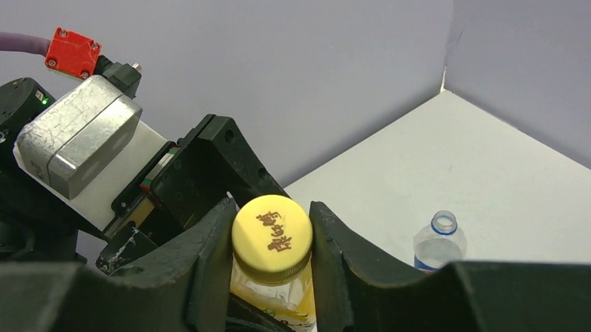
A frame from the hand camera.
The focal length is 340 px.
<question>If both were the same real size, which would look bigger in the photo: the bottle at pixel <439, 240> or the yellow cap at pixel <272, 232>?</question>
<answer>The yellow cap.</answer>
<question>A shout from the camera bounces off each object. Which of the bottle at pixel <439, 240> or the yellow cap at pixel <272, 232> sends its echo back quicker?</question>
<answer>The yellow cap.</answer>
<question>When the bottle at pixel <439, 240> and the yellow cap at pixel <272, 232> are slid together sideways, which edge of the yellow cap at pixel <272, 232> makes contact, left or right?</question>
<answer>Right.</answer>
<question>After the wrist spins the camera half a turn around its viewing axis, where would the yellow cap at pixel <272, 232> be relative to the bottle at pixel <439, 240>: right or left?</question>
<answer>Right.</answer>
